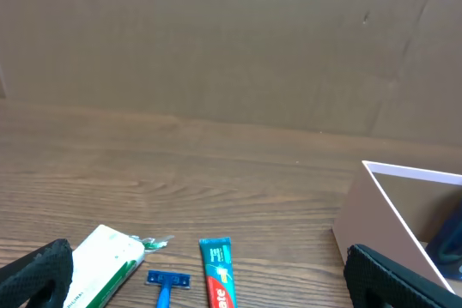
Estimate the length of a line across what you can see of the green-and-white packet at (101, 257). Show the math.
True size ≈ 5.5 cm
Opposite edges: (84, 240), (125, 280)
Size in the image = sqrt((125 - 84)^2 + (280 - 240)^2) = 57 px
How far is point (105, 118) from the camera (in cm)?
56.7
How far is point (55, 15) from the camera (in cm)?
50.9
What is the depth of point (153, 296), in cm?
25.5
